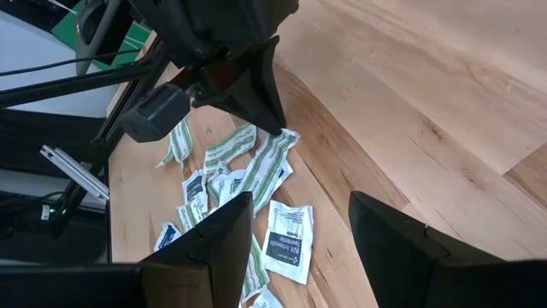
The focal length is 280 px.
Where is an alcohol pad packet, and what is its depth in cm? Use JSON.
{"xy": [289, 231], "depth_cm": 22.2}
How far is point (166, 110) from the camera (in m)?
0.20
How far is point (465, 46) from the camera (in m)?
0.18
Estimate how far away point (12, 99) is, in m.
0.44
